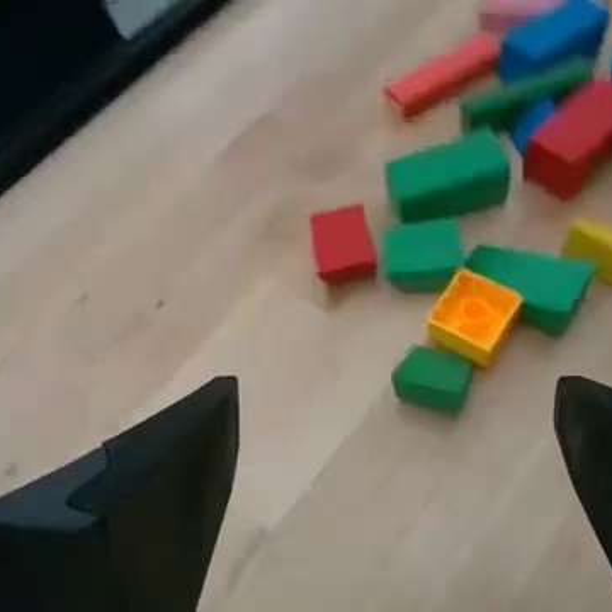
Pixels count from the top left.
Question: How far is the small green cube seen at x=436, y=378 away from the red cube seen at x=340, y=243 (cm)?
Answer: 8.7 cm.

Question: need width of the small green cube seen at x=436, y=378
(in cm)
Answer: 3.3 cm.

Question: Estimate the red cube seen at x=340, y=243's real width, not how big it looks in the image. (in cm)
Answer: 3.1 cm.

